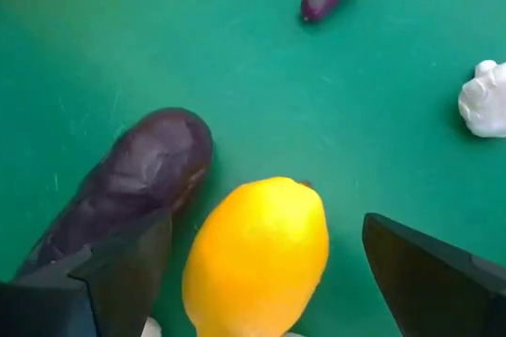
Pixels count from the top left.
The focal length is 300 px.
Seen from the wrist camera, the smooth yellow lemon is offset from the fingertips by 0.3 inches left.
